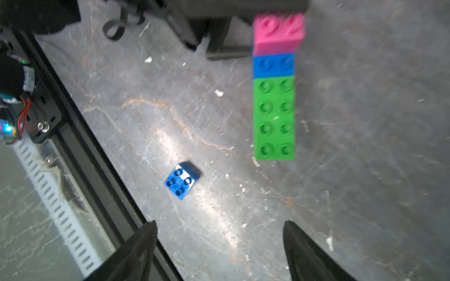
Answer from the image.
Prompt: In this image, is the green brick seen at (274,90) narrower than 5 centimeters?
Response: Yes

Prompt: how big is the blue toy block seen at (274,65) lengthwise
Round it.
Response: 3 centimeters

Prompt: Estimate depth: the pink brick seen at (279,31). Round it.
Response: 11 centimeters

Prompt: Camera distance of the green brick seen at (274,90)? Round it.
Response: 13 centimeters

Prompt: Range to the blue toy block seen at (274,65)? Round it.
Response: 12 centimeters

